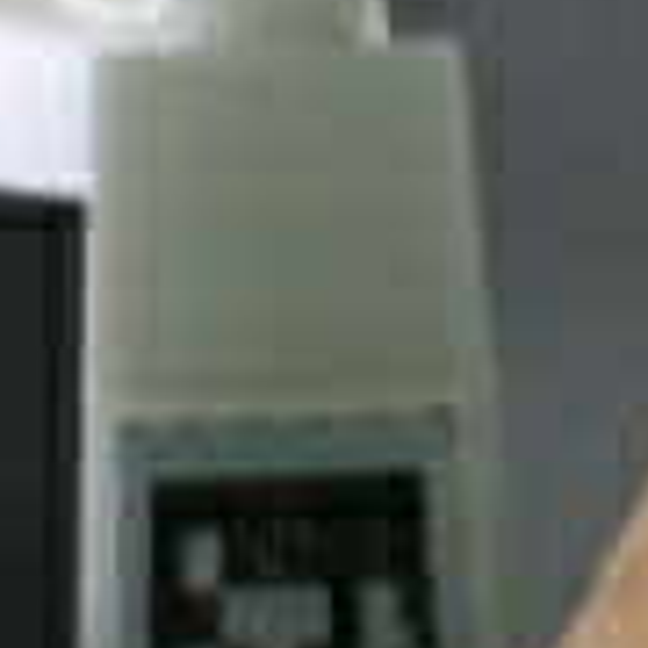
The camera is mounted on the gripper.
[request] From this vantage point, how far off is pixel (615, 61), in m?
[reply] 0.286m
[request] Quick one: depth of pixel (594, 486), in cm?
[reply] 38.2cm
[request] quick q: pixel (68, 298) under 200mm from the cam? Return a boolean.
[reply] False
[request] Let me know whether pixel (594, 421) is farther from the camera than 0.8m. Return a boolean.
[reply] False
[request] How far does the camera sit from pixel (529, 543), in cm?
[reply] 39.3cm
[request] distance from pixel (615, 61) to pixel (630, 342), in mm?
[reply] 74mm
